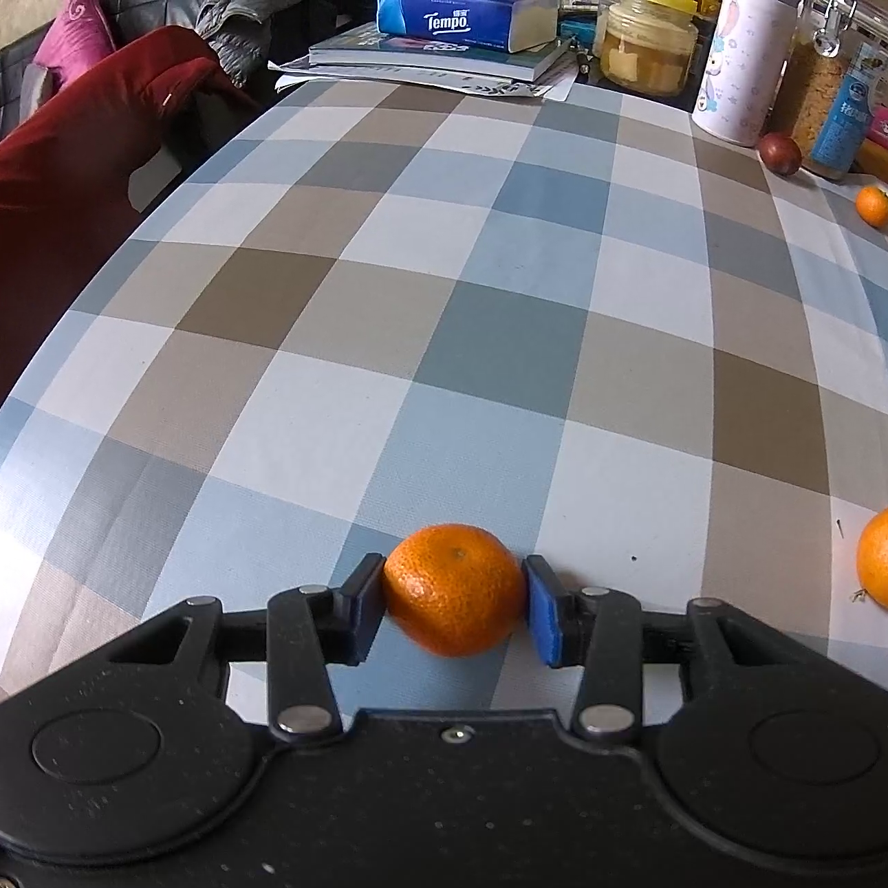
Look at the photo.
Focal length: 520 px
**What does the small mandarin at pixel <452, 589> measure across? Measure in cm. Digits only.**
4

**How far does the camera sit from the small mandarin at pixel <452, 589>? Measure in cm. Digits only.**
13

